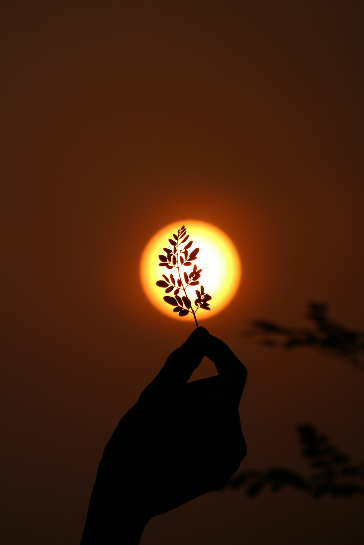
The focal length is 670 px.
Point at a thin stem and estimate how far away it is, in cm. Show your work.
Location: (182, 284)
Endpoints: (178, 234), (196, 327)
Size in pixels = √((196 − 178)² + (327 − 234)²) = 95 px
Physical size ≈ 7.7 cm
Depth = focal length × physical size ÷ size in pixels = 670 × 7.7 ÷ 95 = 54.3 cm
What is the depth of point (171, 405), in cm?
40.6
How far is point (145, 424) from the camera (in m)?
0.403
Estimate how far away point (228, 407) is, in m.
0.404
